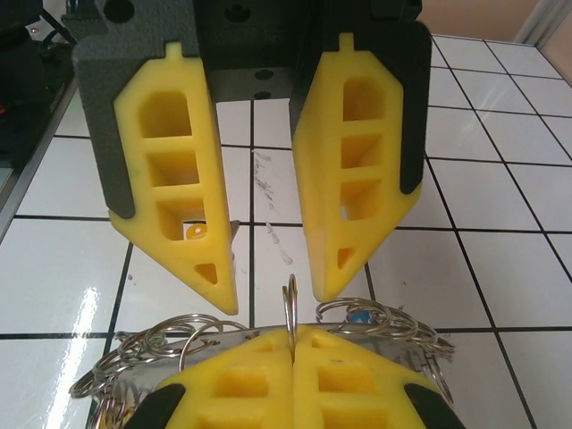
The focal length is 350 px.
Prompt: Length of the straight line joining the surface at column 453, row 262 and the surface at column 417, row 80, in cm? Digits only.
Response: 28

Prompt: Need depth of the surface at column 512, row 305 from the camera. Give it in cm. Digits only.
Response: 30

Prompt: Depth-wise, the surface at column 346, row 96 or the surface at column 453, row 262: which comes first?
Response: surface at column 346, row 96

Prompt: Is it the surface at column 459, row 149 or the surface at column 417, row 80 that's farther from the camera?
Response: surface at column 459, row 149

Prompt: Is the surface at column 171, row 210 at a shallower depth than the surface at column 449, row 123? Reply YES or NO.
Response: YES

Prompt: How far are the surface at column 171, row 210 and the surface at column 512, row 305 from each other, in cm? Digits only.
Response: 32

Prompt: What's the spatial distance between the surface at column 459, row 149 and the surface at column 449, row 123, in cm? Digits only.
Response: 5

